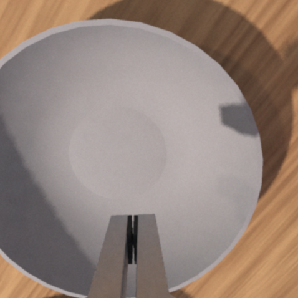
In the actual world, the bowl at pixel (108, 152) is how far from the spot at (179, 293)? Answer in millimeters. 149 mm
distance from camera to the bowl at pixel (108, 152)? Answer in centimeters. 23.6 cm
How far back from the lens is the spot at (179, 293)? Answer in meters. 0.283 m
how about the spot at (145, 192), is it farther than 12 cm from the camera Yes
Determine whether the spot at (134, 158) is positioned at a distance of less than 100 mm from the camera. No
